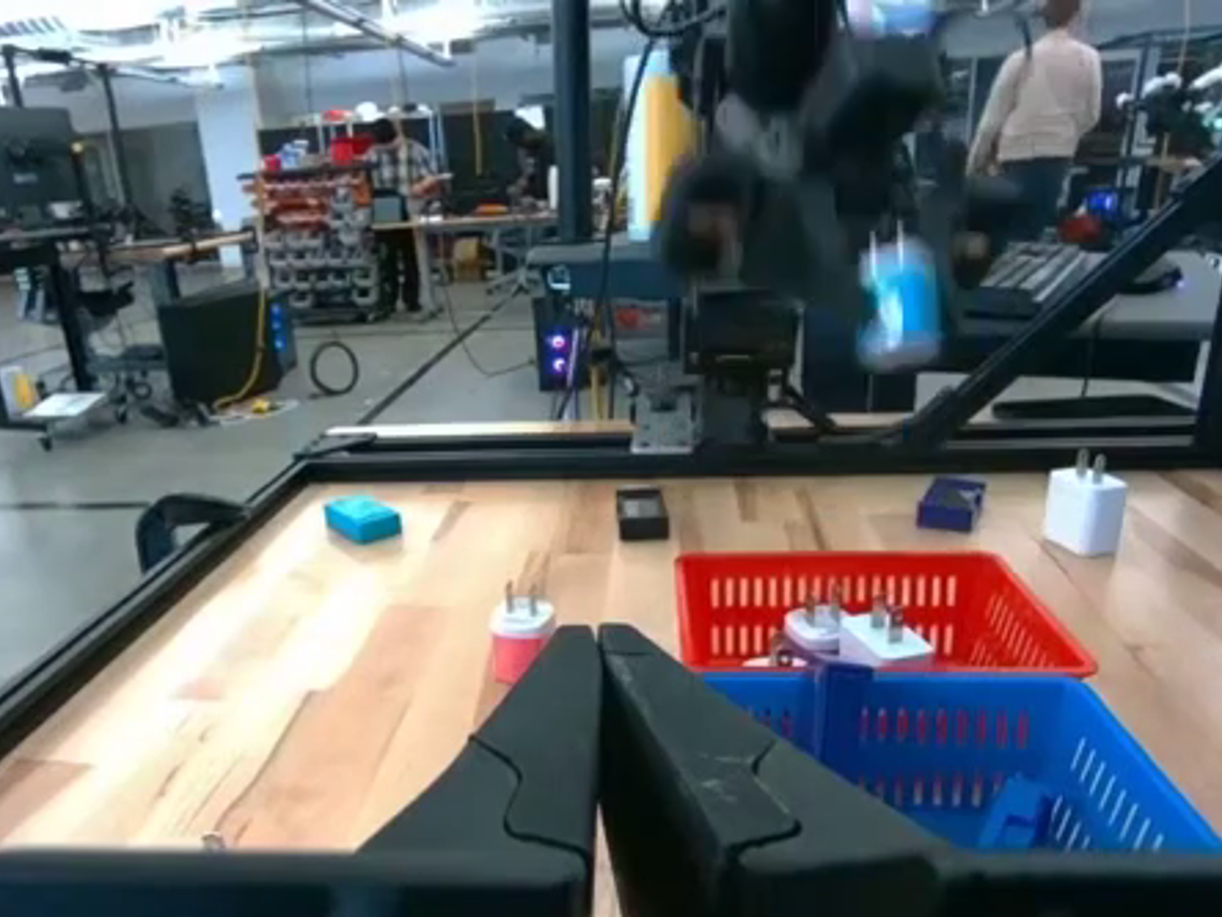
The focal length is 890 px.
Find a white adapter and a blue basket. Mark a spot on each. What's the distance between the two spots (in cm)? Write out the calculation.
White adapter: pixel (1085, 497), depth: about 53.5 cm
Blue basket: pixel (926, 739), depth: about 33.2 cm
Gap in the image plane: about 21.2 cm
Depth gap = 53.5 - 33.2 = 20.3 cm
Total distance = sqrt(gap in the image plane^2 + depth gap^2) = sqrt(21.2^2 + 20.3^2) = 29.4 cm
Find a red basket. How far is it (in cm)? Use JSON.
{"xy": [992, 631], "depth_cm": 40.9}
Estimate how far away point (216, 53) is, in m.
4.487
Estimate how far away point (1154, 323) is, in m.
0.853
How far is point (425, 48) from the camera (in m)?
4.565
